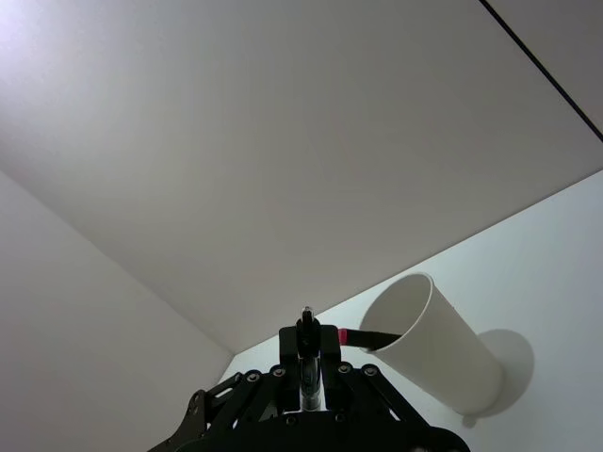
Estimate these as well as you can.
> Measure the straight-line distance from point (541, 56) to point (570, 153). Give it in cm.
12.2 cm
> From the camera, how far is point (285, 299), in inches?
32.9 in
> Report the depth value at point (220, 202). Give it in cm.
70.3 cm
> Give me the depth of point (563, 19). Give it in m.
0.360 m
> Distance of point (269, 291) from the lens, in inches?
32.9 in
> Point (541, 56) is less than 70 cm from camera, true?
Yes
